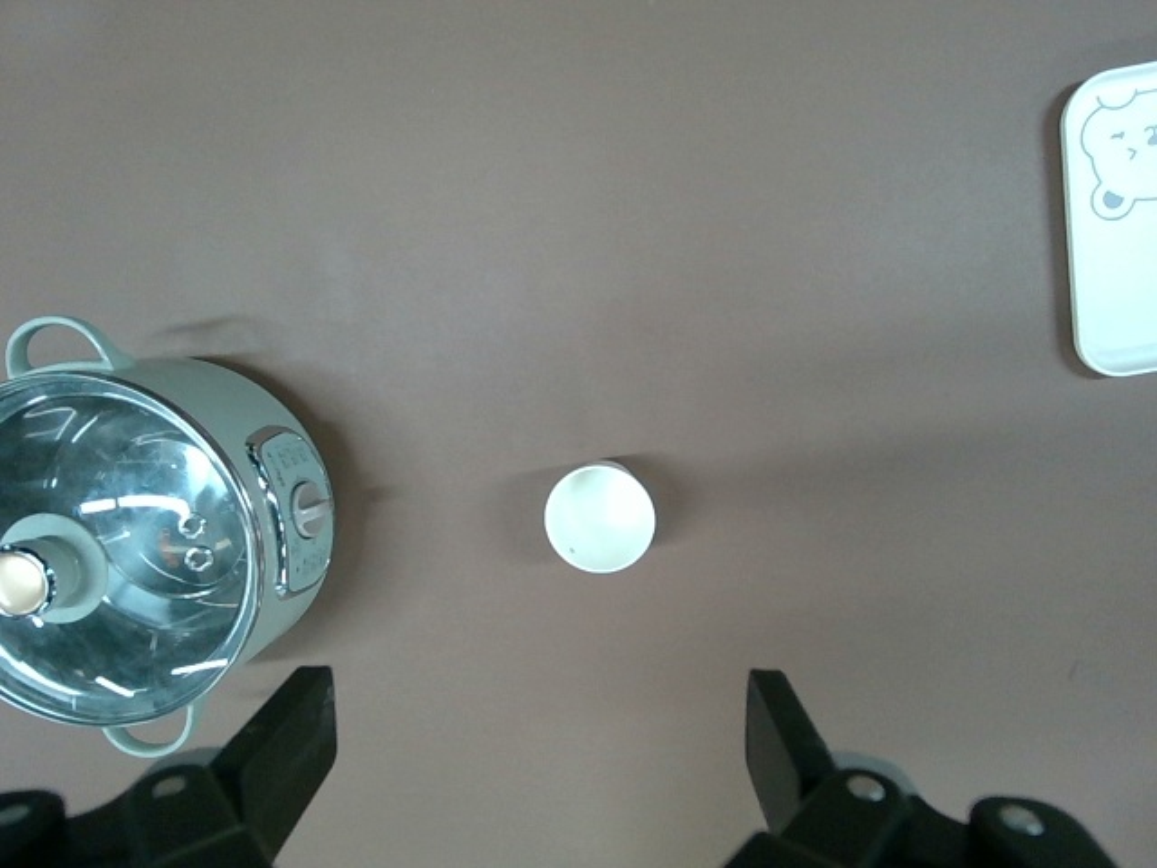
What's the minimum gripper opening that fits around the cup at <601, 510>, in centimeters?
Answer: around 8.0cm
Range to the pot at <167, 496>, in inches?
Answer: around 19.9in
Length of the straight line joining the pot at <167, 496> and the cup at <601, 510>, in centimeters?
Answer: around 31.6cm
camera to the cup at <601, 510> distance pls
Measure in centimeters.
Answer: around 52.2cm
